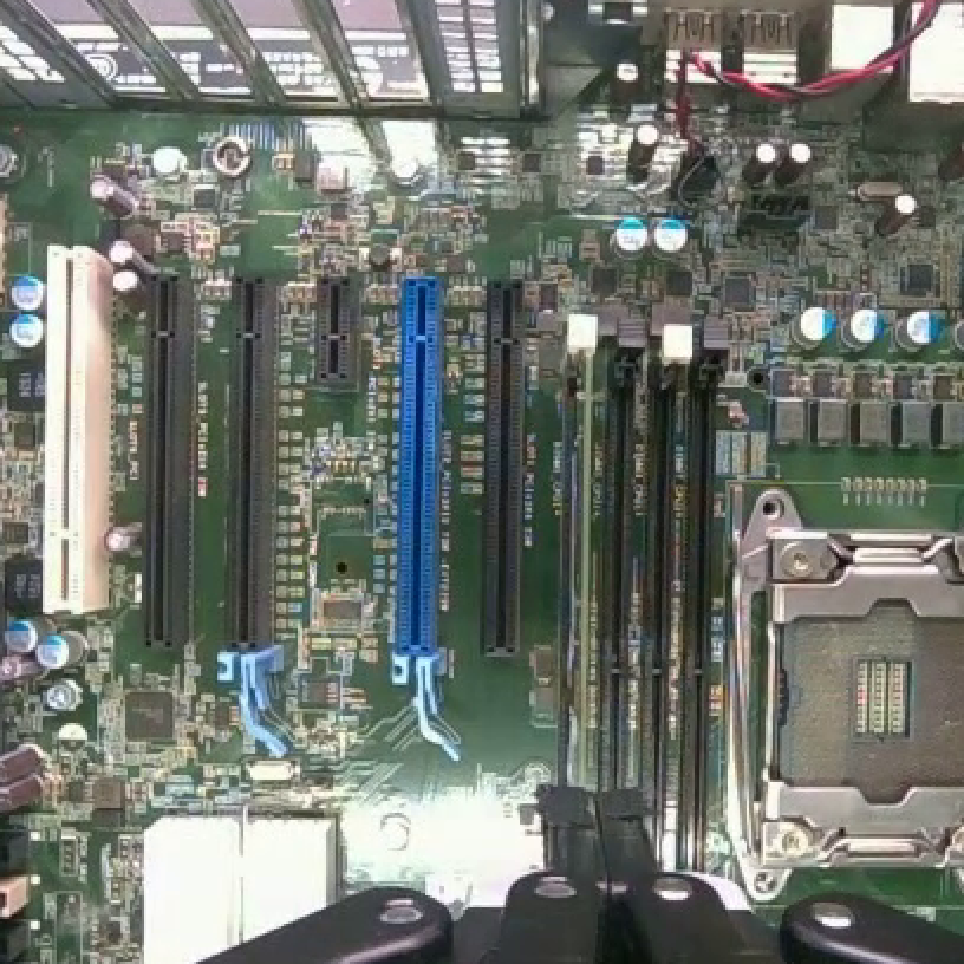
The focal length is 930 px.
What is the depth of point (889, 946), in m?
0.095
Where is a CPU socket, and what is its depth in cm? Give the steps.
Location: (880, 724)
Opposite edges: (888, 862), (891, 531)
Span in pixels = sqrt((891 - 888)**2 + (862 - 531)**2) = 331 px
Real span ~ 8.2 cm
Distance from the camera = focal length * real span / span in pixels = 930 * 8.2 / 331 = 23.0 cm
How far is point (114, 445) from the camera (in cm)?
22.9
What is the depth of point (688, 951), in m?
0.093
